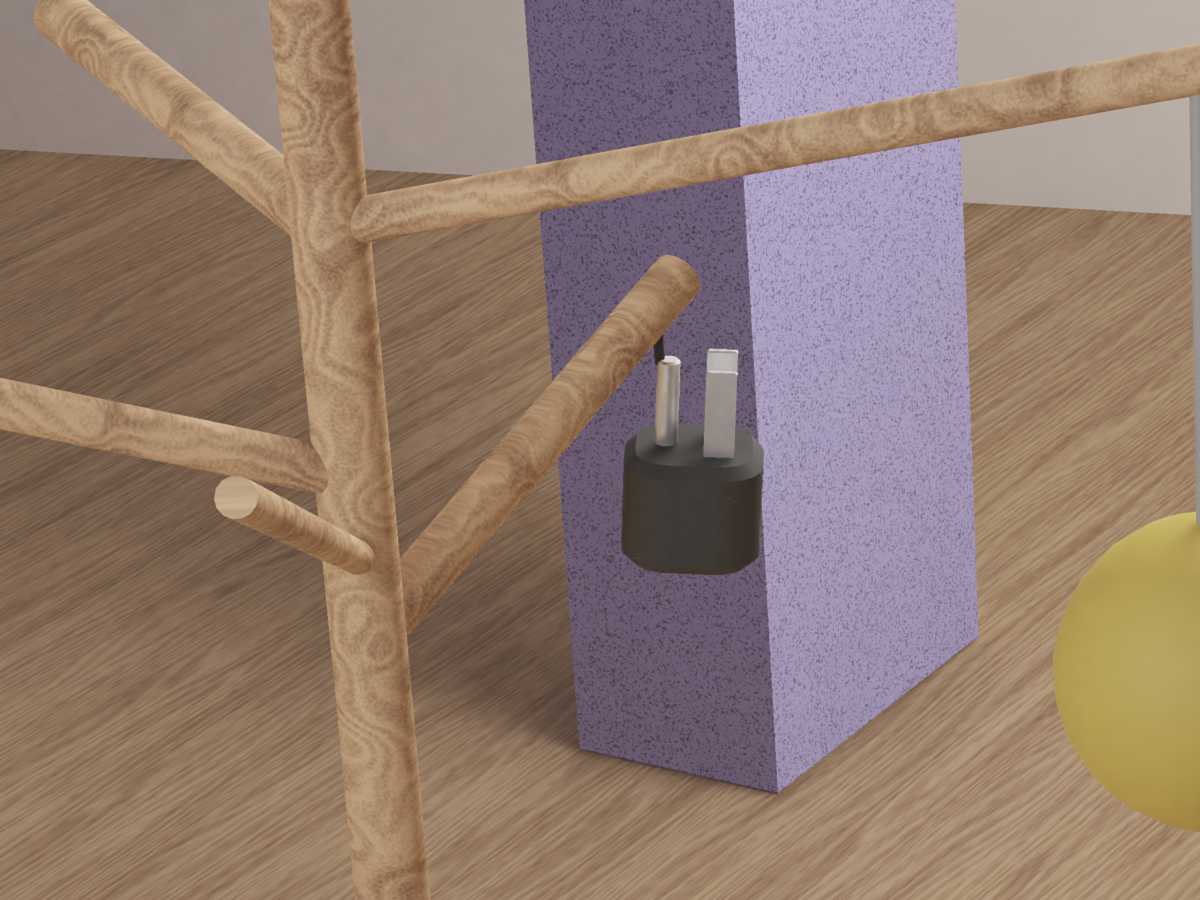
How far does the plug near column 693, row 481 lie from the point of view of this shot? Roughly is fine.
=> 0.9 meters
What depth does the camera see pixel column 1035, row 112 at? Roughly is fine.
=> 0.7 meters
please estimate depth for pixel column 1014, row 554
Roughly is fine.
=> 3.5 meters
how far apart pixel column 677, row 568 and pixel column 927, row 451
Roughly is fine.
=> 2.3 meters
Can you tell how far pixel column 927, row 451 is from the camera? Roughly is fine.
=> 3.2 meters
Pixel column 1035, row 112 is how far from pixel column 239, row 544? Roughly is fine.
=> 2.9 meters
